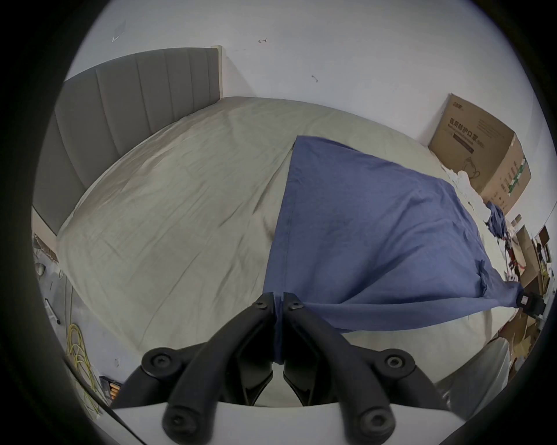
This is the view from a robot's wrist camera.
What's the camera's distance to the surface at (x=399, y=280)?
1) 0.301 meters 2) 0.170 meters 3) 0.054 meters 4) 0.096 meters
2
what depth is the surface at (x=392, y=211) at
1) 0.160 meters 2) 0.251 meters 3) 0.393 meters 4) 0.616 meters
2
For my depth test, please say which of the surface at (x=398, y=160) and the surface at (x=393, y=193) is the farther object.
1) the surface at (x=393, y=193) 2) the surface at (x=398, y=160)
2
